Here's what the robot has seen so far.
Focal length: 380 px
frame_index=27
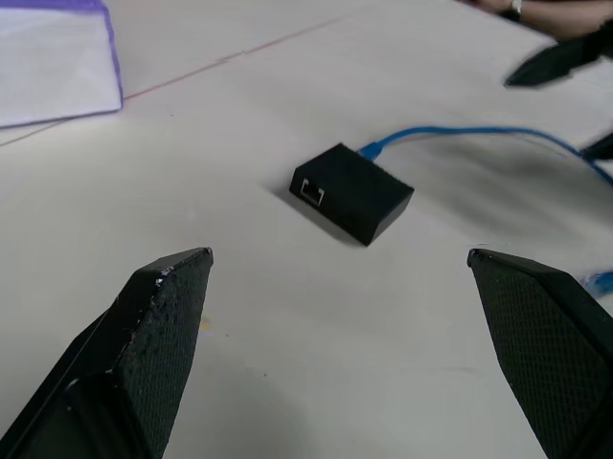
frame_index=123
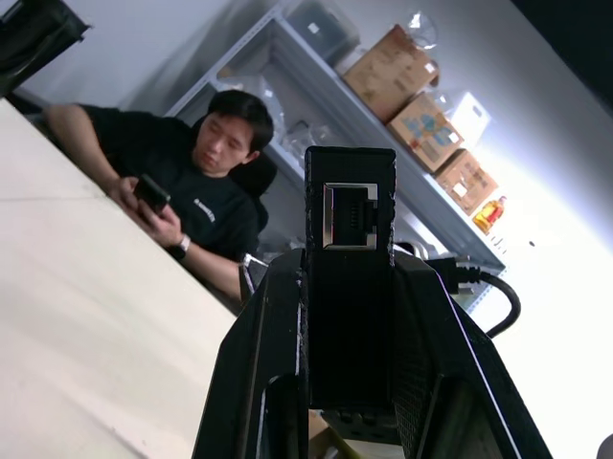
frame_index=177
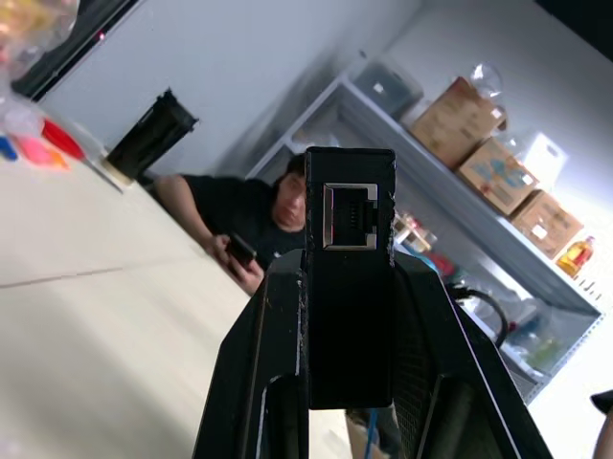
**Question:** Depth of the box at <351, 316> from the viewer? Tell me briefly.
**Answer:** I'd say 84mm.

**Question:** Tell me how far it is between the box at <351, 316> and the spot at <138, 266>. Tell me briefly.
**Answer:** The distance is about 455mm.

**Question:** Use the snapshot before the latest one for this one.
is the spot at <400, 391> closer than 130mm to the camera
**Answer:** yes

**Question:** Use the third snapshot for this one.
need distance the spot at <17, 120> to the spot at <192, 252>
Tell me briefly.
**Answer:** About 353mm.

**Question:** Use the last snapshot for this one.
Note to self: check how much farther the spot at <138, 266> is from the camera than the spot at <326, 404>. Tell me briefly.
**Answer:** It's 396mm deeper.

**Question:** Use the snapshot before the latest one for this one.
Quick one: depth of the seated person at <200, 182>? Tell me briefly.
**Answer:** That's 1106mm.

